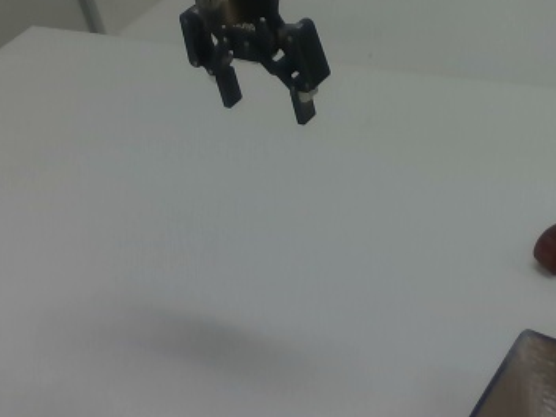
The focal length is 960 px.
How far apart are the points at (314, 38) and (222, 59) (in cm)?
10.2
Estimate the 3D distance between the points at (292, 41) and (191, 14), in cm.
12.2
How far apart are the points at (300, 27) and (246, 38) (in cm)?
5.3
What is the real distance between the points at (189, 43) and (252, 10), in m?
0.113
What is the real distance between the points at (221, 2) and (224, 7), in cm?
0.5
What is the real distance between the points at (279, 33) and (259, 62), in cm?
3.6
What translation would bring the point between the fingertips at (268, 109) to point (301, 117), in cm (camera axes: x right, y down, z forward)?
3.3, 0.7, -3.8
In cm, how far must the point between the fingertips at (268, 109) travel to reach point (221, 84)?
5.2
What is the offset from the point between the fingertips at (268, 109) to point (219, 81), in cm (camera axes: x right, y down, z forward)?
-4.7, -2.7, 0.0
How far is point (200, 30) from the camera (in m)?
0.896
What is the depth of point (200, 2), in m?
0.826
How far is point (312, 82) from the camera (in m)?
0.842
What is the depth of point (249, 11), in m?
0.821
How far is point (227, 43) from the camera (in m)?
0.864
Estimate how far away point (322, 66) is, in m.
0.852
